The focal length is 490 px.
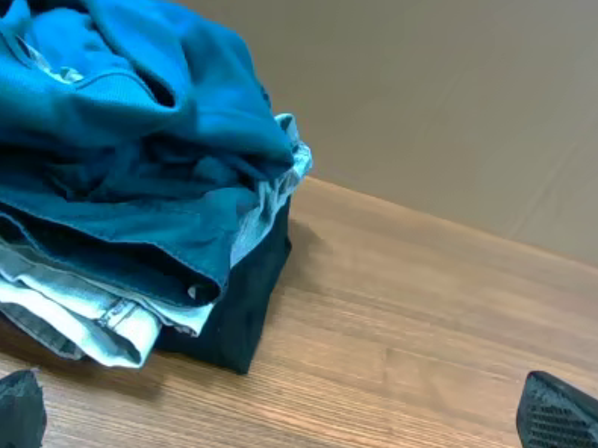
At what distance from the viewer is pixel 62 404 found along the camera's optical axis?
26.4 centimetres

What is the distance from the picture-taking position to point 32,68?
26.4 cm

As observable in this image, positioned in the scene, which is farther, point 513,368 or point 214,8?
point 214,8

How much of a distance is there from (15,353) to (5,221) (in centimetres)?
8.2

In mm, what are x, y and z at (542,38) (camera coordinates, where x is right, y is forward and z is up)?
(256, 519, 195)

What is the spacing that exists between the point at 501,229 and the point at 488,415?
33.5 cm

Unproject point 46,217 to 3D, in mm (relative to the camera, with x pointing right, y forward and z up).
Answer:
(-131, 250, 4)

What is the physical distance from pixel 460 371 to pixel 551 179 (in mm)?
322

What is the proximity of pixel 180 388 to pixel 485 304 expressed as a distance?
0.319 metres

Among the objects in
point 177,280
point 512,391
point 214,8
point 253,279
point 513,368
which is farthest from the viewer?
point 214,8

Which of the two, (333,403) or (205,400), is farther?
(333,403)

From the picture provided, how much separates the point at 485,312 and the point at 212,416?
299 mm

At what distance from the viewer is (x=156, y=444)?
0.859 ft

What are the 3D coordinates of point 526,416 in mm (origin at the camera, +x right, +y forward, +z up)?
(43, 95, -37)

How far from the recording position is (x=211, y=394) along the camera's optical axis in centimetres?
30.0

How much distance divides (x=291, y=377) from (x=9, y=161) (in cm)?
21.7

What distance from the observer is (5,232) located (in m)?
0.258

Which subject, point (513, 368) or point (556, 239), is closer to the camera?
point (513, 368)

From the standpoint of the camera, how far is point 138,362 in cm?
27.1

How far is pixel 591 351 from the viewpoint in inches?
18.64

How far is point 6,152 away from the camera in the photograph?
26.3 centimetres

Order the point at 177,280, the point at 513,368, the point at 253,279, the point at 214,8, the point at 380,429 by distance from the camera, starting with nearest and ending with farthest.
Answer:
1. the point at 177,280
2. the point at 380,429
3. the point at 253,279
4. the point at 513,368
5. the point at 214,8

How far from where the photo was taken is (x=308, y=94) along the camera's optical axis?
57.7 centimetres
